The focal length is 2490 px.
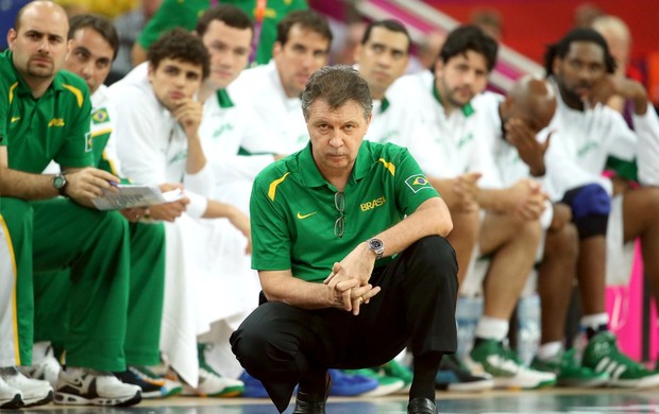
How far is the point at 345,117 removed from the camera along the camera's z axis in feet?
27.7

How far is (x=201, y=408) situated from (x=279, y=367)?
240 centimetres

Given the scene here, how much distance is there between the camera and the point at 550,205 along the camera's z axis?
47.1 ft

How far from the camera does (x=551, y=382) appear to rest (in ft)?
46.2

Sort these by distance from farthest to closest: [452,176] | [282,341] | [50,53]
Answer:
[452,176]
[50,53]
[282,341]

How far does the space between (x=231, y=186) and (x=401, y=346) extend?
4.30m

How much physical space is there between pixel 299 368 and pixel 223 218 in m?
4.23

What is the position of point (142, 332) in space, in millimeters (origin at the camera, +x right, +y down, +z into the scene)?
(-861, 581, 11508)

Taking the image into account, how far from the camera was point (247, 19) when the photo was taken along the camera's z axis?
1373 centimetres

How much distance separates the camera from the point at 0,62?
1061cm

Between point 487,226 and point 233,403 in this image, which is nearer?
point 233,403

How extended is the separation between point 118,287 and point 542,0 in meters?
17.4

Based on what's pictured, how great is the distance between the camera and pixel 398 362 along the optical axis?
13.7 m

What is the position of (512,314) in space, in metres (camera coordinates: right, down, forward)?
(1.16, 0.68, 15.84)

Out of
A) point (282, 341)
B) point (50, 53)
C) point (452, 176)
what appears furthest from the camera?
point (452, 176)

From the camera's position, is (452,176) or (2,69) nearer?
(2,69)

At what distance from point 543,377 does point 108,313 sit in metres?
3.84

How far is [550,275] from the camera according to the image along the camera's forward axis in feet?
48.0

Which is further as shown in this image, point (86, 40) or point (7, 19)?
point (7, 19)

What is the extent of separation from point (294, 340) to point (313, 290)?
24 centimetres

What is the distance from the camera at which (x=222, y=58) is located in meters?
13.4

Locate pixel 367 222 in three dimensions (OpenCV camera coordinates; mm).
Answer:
(133, 54, 8797)

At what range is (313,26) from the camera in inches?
556
